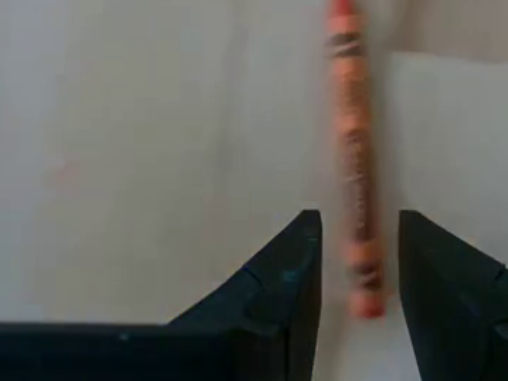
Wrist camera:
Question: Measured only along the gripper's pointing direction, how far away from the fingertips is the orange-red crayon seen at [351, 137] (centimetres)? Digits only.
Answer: 2.1

